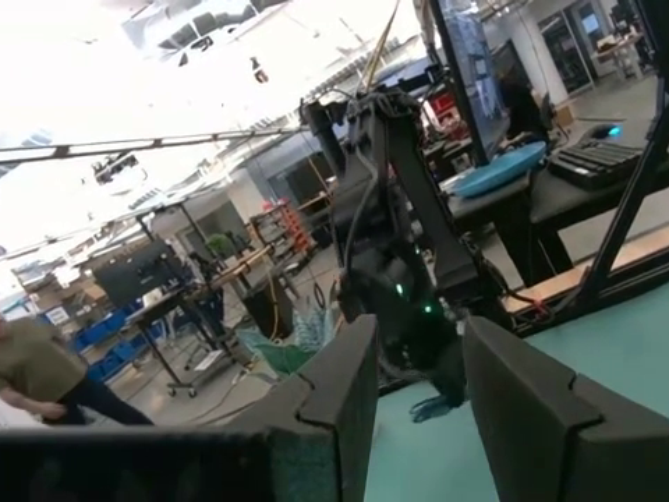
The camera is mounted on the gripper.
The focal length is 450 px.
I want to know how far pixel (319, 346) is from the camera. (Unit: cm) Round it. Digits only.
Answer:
61
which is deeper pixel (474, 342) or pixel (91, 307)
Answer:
pixel (91, 307)
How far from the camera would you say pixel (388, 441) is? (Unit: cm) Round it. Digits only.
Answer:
63
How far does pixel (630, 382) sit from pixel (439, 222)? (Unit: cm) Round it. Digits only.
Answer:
31
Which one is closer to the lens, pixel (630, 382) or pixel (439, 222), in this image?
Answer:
pixel (630, 382)
